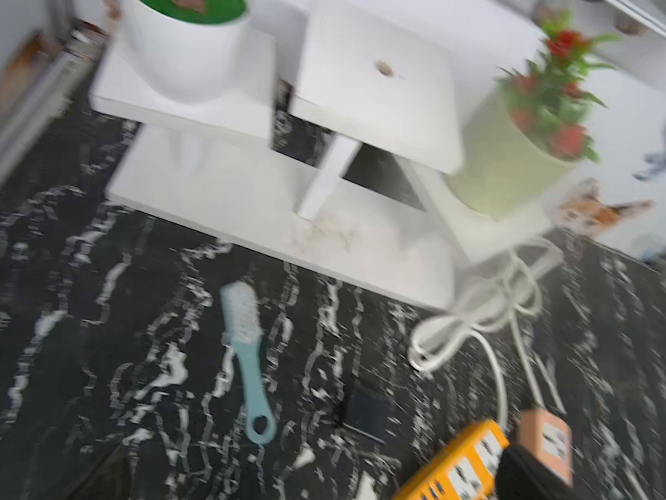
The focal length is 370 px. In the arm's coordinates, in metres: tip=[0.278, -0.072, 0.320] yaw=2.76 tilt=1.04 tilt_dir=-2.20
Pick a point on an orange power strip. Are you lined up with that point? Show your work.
Orange power strip: at (441, 496)
Where the gripper would land, going straight down: (191, 480)
Offset right in the image ≈ 0.251 m
Offset up in the image ≈ -0.015 m
Image right, in the arm's axes = (cos(yaw), sin(yaw)) = (cos(2.76), sin(2.76)) = (-0.928, 0.372)
Image up, in the arm's axes = (-sin(yaw), cos(yaw)) = (-0.372, -0.928)
Move = offset right · image right + offset up · image up = 0.251 · (-0.928, 0.372) + (-0.015) · (-0.372, -0.928) = (-0.227, 0.107) m
New position = tip + move = (0.278, -0.072) + (-0.227, 0.107) = (0.051, 0.035) m
Distance to move = √((-0.227)² + 0.107²) = 0.251 m
Lined up (within 0.02 m)? 0.251 ≥ 0.02, so no
